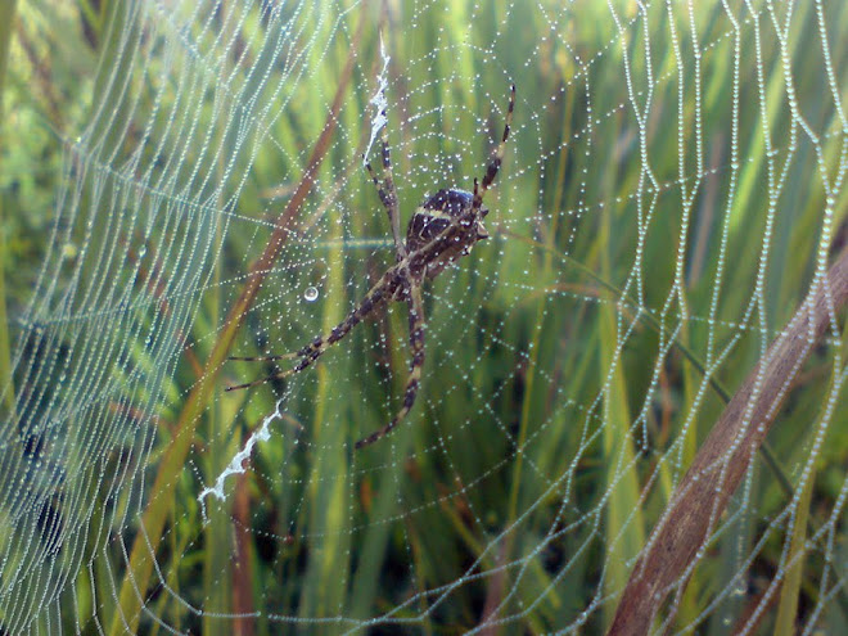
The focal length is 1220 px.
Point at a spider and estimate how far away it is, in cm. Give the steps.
Pixel: (411, 267)
Endpoints: (355, 445), (514, 85)
Span in the image = sqrt((514 - 355)**2 + (445 - 85)**2) = 394 px
True span ~ 5.0 cm
Depth = focal length * true span / span in the image = 1220 * 5.0 / 394 = 15.5 cm
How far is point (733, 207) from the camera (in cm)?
16.3
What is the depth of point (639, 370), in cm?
16.4
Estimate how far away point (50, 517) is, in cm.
17.0
